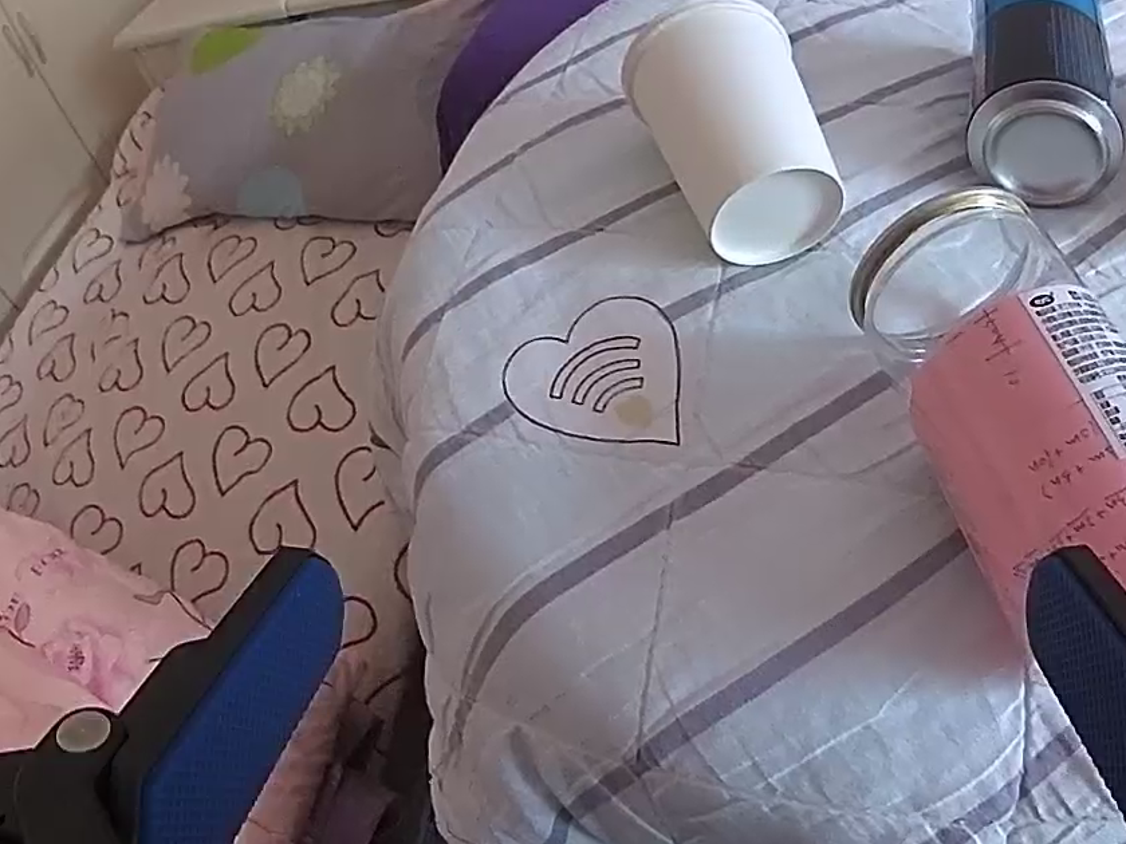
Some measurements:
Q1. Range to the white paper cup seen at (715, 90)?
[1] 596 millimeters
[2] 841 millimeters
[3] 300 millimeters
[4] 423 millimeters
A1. [3]

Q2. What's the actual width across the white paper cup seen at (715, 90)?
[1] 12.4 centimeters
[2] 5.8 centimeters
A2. [2]

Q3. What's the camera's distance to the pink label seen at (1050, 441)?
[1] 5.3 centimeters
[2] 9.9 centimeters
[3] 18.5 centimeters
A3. [3]

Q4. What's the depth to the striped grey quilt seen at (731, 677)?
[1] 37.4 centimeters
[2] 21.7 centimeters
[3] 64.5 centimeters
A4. [2]

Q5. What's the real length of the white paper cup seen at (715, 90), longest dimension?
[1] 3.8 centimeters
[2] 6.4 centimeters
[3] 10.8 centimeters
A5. [3]

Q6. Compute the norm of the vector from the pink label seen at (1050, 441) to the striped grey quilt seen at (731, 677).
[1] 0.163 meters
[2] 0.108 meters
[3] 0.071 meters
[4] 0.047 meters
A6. [2]

